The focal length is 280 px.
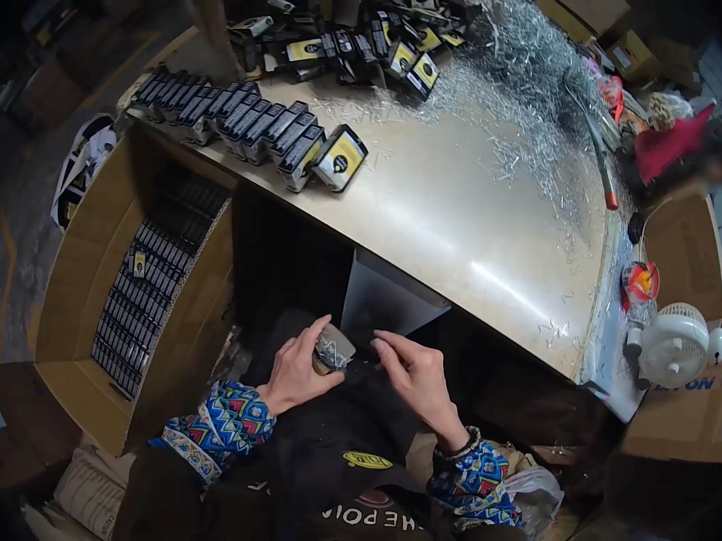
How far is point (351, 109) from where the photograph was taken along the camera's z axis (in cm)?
37.2

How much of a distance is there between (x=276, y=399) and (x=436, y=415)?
212 millimetres

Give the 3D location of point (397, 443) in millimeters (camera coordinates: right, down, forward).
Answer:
(69, 330, 452)

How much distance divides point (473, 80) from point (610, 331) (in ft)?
1.926

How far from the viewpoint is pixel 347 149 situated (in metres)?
0.318

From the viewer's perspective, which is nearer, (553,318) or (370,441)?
(553,318)

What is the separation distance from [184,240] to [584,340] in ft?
2.887

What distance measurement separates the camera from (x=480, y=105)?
41.2 centimetres

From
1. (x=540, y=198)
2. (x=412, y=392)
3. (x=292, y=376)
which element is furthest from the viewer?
(x=540, y=198)

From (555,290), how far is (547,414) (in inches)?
24.20

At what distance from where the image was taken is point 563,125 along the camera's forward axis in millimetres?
441

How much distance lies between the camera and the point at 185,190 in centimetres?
52.0

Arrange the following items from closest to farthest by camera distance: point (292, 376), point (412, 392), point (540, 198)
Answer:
point (412, 392) < point (292, 376) < point (540, 198)

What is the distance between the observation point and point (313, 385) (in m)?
0.354

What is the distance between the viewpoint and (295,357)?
1.149 ft

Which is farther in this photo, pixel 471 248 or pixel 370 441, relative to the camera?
pixel 370 441

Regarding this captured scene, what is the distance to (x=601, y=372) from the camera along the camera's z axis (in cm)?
36.1

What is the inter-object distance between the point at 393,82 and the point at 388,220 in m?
0.255

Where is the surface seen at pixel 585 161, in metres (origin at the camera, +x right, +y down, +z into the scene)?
(0.517, -0.256, 0.444)

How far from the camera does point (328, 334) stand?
368mm

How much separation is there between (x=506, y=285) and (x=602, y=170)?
0.307m

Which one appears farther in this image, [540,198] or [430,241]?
[540,198]

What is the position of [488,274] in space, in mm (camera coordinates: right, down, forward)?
(178, 5, 361)
